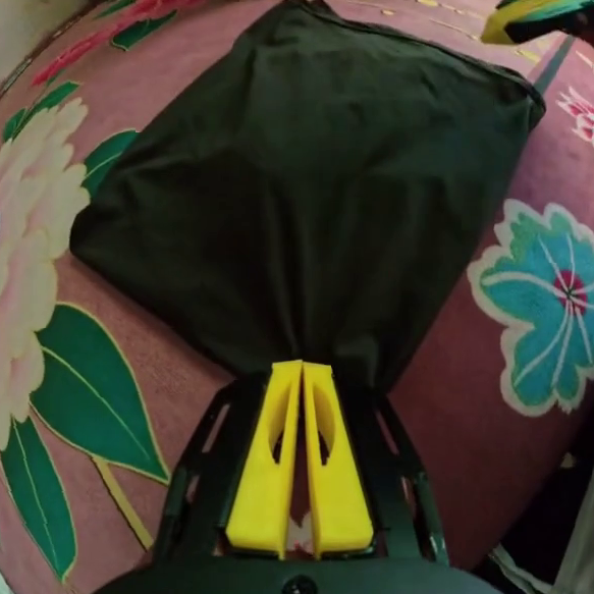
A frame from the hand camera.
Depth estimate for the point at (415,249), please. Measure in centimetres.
I'd estimate 20.4 cm.
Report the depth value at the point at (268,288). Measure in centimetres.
It's about 20.6 cm away.
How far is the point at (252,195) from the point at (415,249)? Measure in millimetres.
Roughly 132 mm.
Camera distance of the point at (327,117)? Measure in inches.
Depth: 9.7 in.
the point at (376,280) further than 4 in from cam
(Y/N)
Y
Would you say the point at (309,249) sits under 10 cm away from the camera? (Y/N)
N
